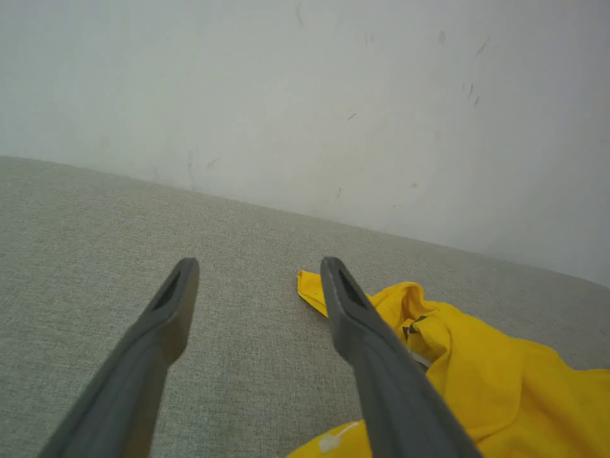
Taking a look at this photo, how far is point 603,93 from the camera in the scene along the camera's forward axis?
518 millimetres

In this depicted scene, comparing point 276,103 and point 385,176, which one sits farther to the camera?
point 385,176

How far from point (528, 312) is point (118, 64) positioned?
0.614 m

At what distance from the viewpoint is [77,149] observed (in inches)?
18.69

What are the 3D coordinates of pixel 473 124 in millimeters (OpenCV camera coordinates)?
(268, -168, 525)

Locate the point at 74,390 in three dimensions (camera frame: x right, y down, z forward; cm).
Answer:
(-12.2, 8.6, 15.3)

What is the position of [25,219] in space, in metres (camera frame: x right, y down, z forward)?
(-0.247, -0.008, 0.248)

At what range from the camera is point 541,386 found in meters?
0.178

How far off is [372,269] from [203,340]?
19.9cm

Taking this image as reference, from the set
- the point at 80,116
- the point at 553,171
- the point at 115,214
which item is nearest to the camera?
the point at 115,214

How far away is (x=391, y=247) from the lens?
40.8cm

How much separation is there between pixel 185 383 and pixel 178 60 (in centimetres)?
43.0

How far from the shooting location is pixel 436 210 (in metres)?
0.611

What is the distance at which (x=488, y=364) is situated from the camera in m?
0.174

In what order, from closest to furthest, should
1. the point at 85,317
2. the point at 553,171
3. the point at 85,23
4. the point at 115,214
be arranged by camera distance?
the point at 85,317 → the point at 115,214 → the point at 85,23 → the point at 553,171

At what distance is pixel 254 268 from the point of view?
0.910 ft

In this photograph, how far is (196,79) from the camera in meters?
0.442

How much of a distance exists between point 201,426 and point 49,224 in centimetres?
22.1

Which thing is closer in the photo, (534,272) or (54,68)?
(54,68)

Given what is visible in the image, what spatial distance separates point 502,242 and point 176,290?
2.388 ft

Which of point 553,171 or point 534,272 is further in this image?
point 553,171

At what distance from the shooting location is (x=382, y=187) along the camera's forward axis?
57.3 cm

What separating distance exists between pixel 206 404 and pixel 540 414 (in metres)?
0.178
